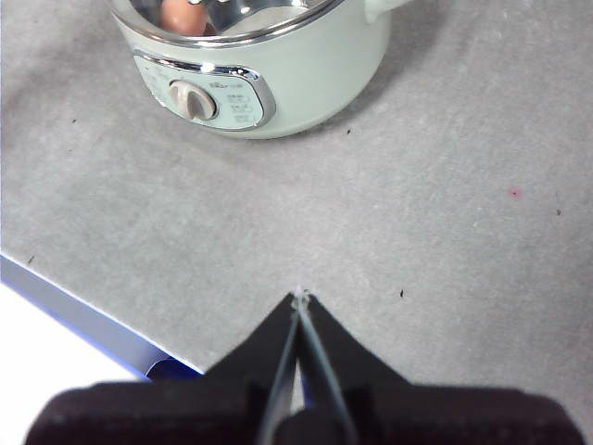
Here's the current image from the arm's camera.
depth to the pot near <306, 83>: 13.3 inches
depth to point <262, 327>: 4.1 inches
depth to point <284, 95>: 13.4 inches
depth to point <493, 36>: 16.7 inches
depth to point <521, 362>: 12.3 inches
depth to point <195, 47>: 11.8 inches
